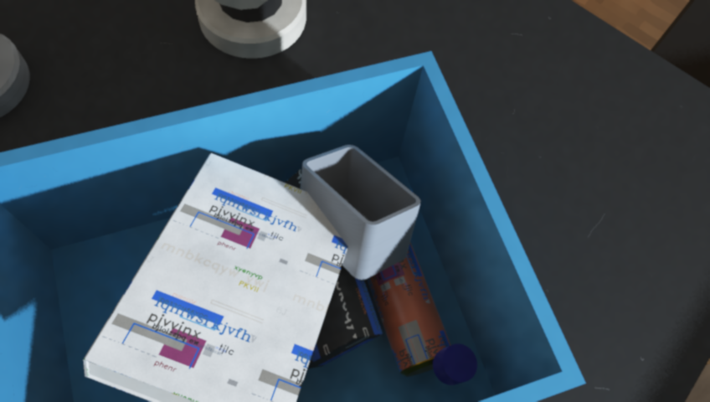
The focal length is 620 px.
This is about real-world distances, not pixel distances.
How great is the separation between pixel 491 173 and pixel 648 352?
0.800ft

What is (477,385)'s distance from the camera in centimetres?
59.3

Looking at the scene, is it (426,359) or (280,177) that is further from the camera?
(280,177)

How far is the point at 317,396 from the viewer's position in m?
0.579

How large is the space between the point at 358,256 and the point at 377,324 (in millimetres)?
76

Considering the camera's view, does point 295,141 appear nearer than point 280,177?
Yes

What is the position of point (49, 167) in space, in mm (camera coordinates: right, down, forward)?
(-245, -27, 496)

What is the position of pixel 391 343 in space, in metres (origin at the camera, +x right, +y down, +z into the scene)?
(0.034, 0.133, 0.574)

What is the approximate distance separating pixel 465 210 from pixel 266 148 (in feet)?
0.636

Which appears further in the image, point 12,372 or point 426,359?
point 426,359

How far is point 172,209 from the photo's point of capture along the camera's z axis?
2.062 feet

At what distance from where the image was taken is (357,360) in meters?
0.595

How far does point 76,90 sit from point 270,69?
0.726ft

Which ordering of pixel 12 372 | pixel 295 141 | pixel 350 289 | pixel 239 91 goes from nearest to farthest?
pixel 12 372 → pixel 350 289 → pixel 295 141 → pixel 239 91

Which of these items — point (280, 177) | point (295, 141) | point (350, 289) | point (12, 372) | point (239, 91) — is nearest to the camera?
point (12, 372)

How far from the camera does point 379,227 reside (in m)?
0.487

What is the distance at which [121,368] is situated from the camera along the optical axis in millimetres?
399

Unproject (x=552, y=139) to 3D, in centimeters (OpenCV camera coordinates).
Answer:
(23.1, -7.2, 72.0)

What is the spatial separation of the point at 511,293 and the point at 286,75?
0.390 metres

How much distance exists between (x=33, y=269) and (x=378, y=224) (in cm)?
32.0

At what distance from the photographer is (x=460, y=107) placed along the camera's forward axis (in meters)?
0.730

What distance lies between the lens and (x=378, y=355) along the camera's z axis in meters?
0.598

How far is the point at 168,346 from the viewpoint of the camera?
1.370 ft
